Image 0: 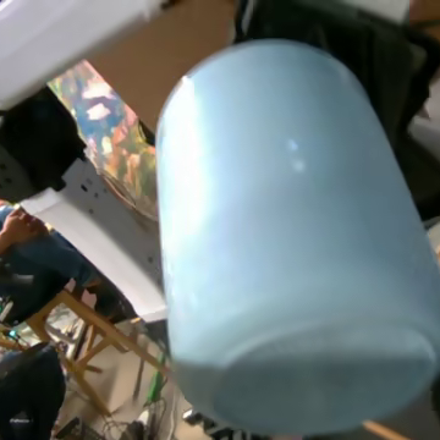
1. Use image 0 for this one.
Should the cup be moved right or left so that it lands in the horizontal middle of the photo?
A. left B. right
A
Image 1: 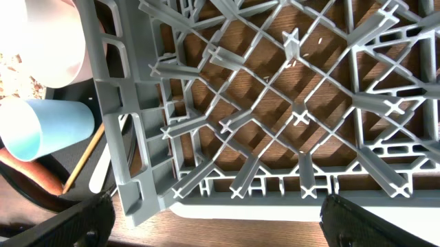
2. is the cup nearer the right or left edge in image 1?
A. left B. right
A
